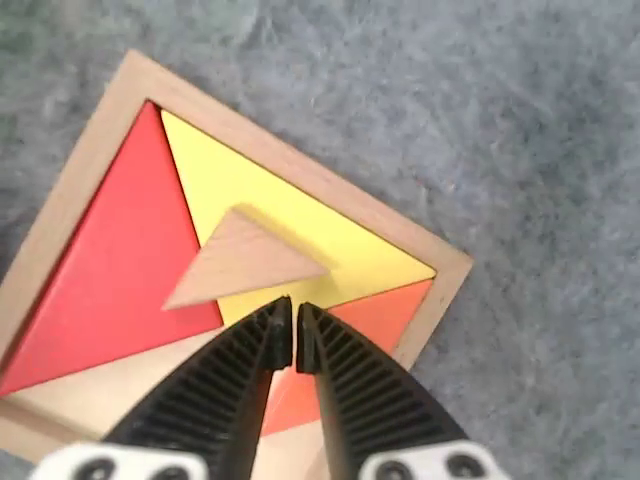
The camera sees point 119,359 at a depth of 140 millimeters.
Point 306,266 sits 142 millimeters from the camera.
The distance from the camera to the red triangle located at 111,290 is 135 millimeters.
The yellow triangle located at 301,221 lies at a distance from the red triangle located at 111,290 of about 60 millimeters.
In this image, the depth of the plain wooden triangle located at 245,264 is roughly 139 millimeters.
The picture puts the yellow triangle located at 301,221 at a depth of 142 millimeters.
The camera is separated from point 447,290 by 152 millimeters.
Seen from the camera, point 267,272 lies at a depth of 140 millimeters.
